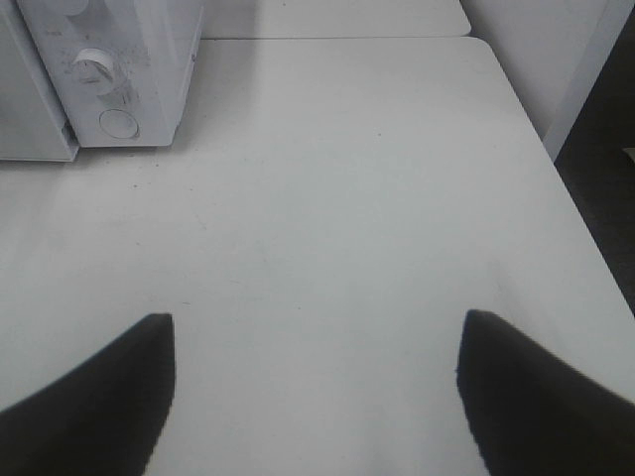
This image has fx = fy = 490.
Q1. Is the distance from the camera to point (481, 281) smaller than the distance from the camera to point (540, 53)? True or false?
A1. true

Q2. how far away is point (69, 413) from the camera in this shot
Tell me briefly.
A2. About 7.5cm from the camera.

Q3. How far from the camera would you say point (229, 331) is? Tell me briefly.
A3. It's about 39.4cm away.

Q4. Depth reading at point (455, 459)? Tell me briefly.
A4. 33.4cm.

